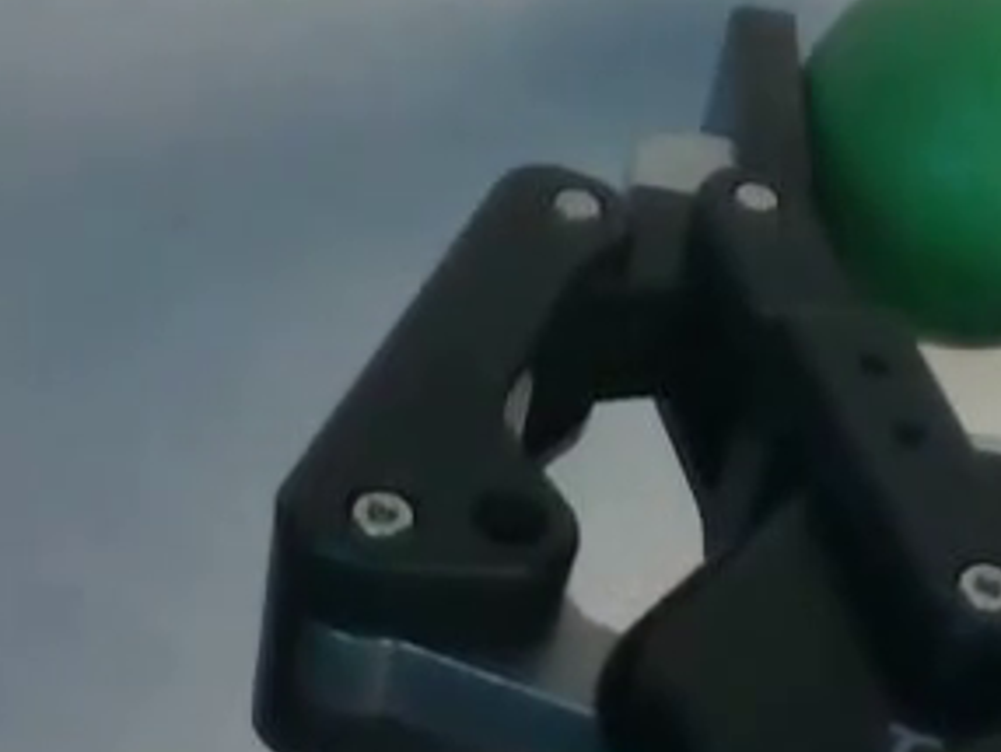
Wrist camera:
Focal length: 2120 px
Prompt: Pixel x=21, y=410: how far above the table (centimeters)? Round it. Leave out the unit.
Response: 0

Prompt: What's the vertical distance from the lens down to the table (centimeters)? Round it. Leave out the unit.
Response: 27

